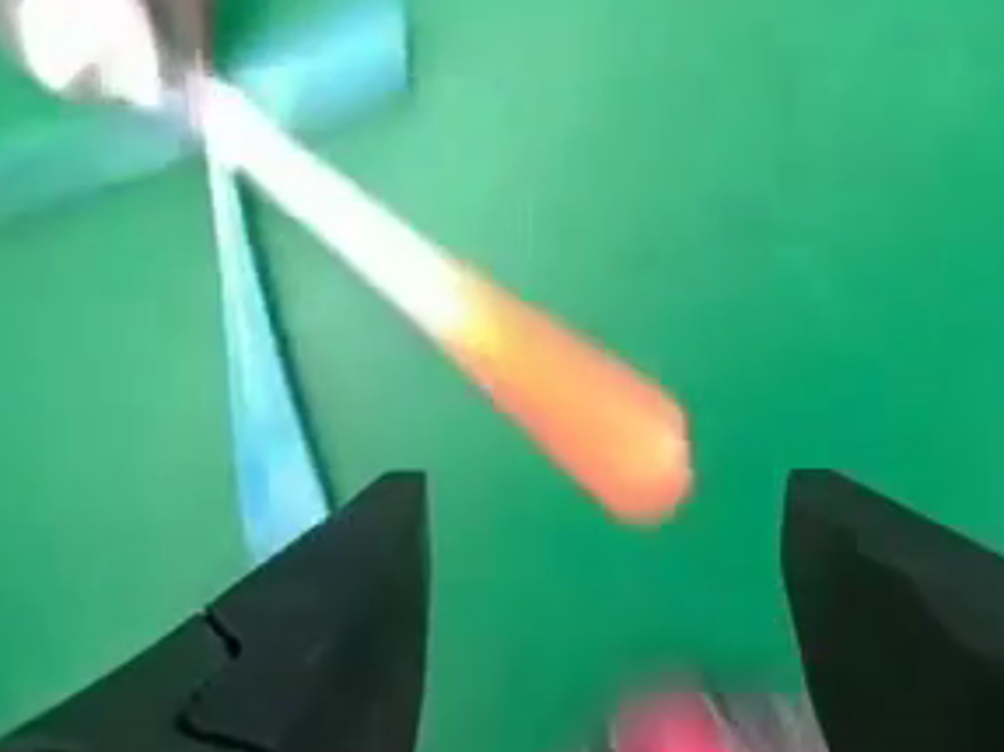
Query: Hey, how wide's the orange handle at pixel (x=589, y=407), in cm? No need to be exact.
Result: ~2 centimetres
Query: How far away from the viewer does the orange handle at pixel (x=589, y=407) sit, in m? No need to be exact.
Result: ~0.23 metres
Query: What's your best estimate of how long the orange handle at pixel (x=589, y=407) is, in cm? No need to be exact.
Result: ~6 centimetres
